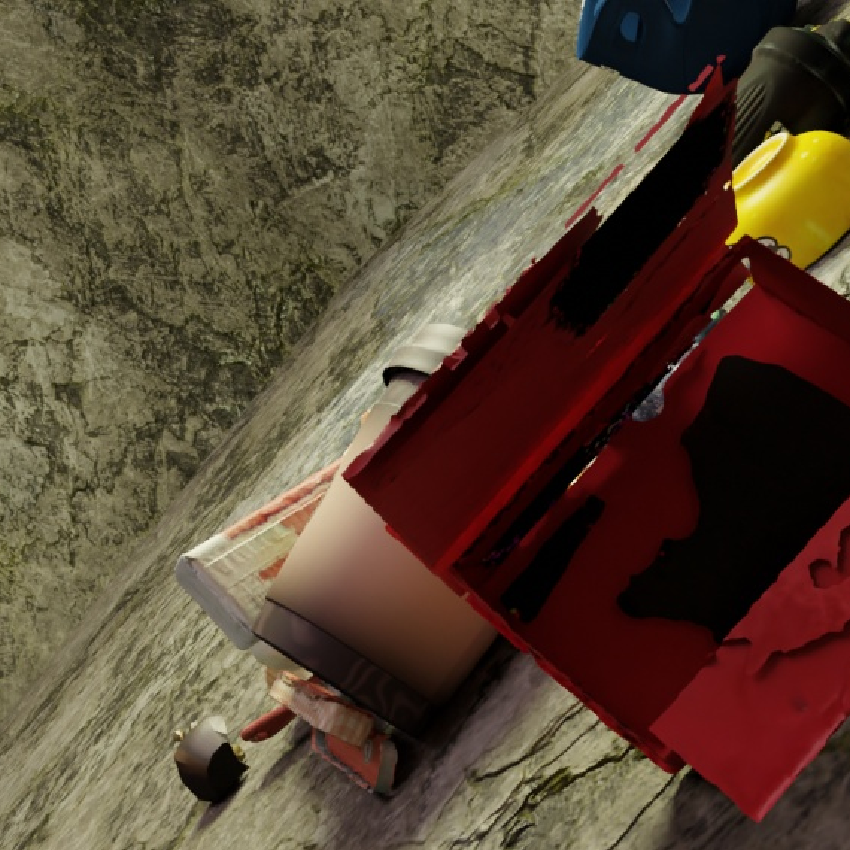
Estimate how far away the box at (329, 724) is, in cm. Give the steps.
Endpoints: (266, 674), (395, 773)
Actual size ≈ 11.0 cm
Size in the image = √((395 - 266)² + (773 - 674)²) = 163 px
Focal length ≈ 1370 px
Distance = focal length · actual size / size in the image = 1370 · 11.0 / 163 = 92.5 cm
